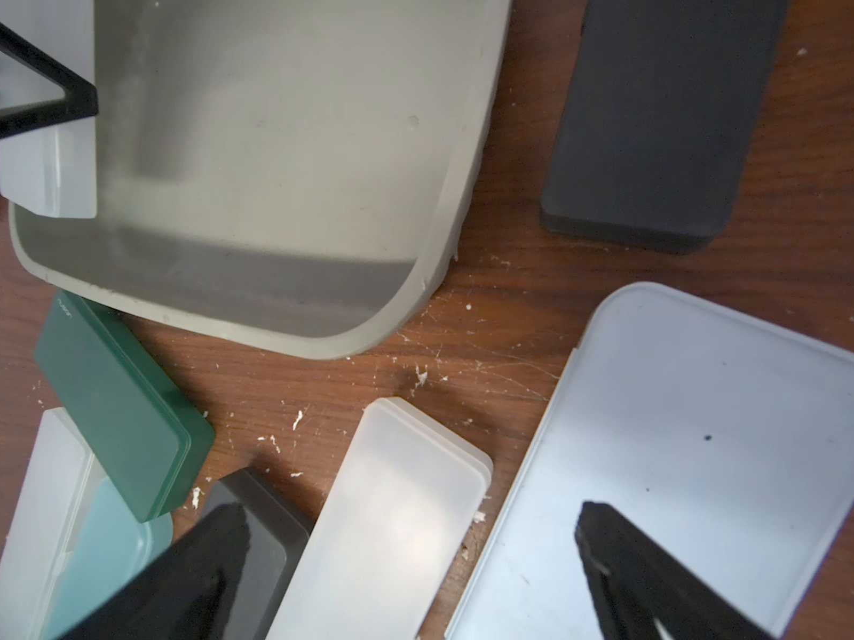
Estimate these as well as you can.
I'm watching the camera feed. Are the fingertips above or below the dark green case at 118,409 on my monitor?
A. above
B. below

B

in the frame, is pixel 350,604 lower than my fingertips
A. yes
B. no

A

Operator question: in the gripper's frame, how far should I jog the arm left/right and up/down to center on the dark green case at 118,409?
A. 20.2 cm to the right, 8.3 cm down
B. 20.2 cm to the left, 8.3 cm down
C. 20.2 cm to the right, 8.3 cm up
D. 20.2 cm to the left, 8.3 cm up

B

